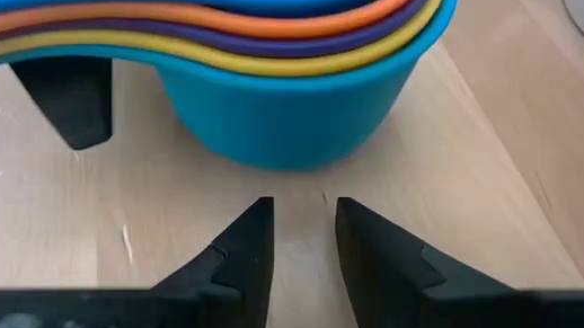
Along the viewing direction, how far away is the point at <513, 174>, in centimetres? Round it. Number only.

13

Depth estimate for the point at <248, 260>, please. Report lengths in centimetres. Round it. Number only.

7

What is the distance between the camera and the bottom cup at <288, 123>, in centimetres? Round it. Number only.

9

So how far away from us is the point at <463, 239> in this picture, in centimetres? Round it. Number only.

12

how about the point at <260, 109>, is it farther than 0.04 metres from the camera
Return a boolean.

true

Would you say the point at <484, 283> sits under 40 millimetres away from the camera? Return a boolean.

false

